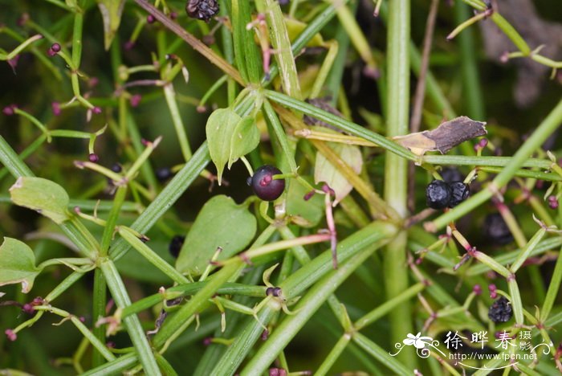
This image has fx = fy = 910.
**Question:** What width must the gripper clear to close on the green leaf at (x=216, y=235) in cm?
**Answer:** Somewhere near 0.8 centimeters.

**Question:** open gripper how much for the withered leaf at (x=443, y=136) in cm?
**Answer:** Looks like 0.4 centimeters.

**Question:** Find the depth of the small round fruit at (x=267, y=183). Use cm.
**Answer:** Roughly 12.0 centimeters from the viewpoint.

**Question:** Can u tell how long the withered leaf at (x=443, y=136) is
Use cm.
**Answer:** 1.2 centimeters end to end.

